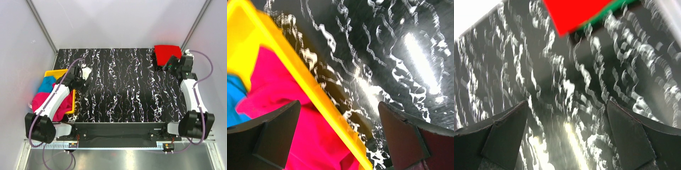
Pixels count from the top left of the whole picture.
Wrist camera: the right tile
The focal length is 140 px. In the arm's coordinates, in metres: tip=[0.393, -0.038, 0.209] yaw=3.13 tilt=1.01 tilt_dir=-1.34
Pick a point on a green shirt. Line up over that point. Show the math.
Green shirt: at (598, 17)
Spot straight below the gripper: (597, 101)
Error right in the picture ≈ 0.012 m
Error up in the picture ≈ 0.198 m
Picture right, in the arm's axes = (cos(yaw), sin(yaw)) = (cos(3.13), sin(3.13)) = (-1.000, 0.012)
Picture up, in the arm's axes = (-sin(yaw), cos(yaw)) = (-0.012, -1.000)
Move = error right × picture right + error up × picture up = 0.012 × (-1.000, 0.012) + 0.198 × (-0.012, -1.000) = (-0.014, -0.198) m
Target = tip + move = (0.393, -0.038) + (-0.014, -0.198) = (0.379, -0.236) m
Distance to move = √((-0.014)² + (-0.198)²) = 0.198 m
Already lined up (within 0.02 m)? 0.198 ≥ 0.02, so no
